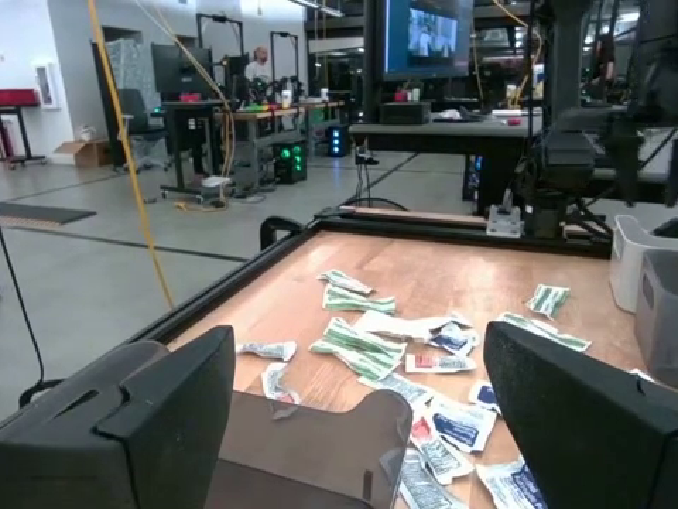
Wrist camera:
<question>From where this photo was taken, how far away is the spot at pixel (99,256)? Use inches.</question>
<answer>117.0 in.</answer>
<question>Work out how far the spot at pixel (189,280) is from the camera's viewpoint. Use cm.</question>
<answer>262.7 cm.</answer>
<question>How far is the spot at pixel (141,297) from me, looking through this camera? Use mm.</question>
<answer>2407 mm.</answer>
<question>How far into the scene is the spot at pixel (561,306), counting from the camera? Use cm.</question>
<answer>53.4 cm.</answer>
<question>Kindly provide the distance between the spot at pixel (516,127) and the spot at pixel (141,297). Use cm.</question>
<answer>204.9 cm.</answer>
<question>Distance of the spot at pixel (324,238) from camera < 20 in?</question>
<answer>No.</answer>
